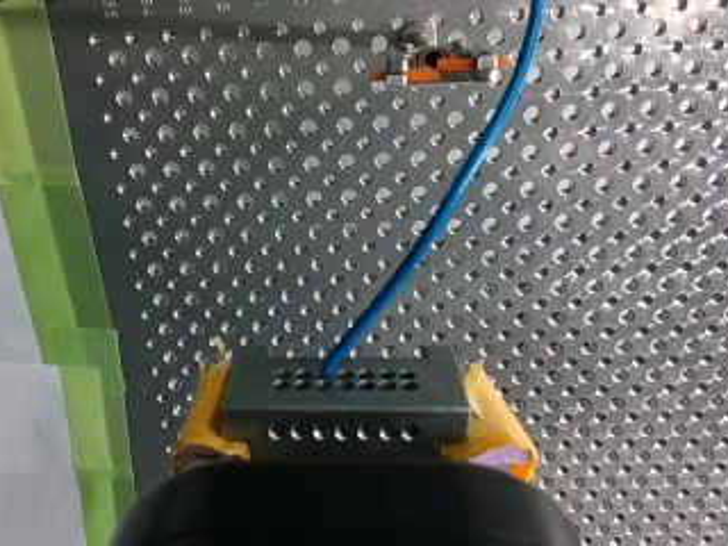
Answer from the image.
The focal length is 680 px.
Input: Distance to the spot at (597, 340) exceeds distance to the orange-tipped clip at (442, 69) by how much in inches? Number only.
Output: 8.2
Input: quick q: the spot at (308, 249) under 40 inches from the cam?
Output: yep
Input: Distance of the spot at (114, 255) from the lens in inches? Number only.
Output: 16.0
